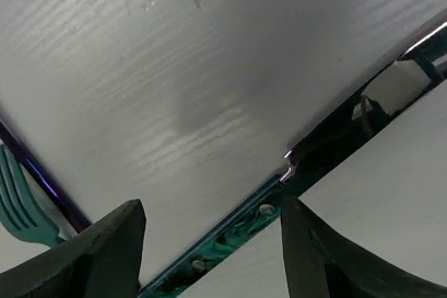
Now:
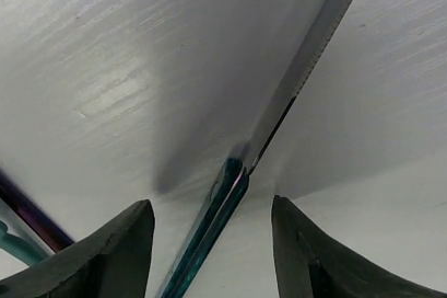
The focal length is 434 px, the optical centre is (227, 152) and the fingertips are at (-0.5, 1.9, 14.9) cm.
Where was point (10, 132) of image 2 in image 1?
[68, 149]
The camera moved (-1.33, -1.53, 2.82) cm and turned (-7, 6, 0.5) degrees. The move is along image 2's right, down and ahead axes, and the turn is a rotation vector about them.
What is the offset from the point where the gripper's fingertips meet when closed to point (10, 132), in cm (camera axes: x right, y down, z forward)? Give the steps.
In image 1: (68, 149)
Lens distortion: small
Without the rotation = (68, 149) rotated by (7, -6, -0.5) degrees = (12, 96)
Disparity in y = 96 - 132 = -36 px
Pixels from centre = 96 - 152 = -56 px
Depth = (focal length * move down - pixels from centre * move ahead) / disparity = (434 * (-1.53) - (-56) * 2.82) / (-36) = (-664.02 - (-157.92)) / (-36) = -506.1 / (-36) = 14.1 cm
Right of the camera = (x - centre x) * depth / focal length = (10 - 227) * 14.1 / 434 = -7.0 cm
Down from the camera = (y - centre y) * depth / focal length = (132 - 152) * 14.1 / 434 = -0.6 cm
Offset = (right, down, depth) - fingertips = (-7.0, -0.6, 14.1) - (-0.5, 1.9, 14.9) = (-6.5, -2.5, -0.8) cm
Is that point where the fingertips would close? no
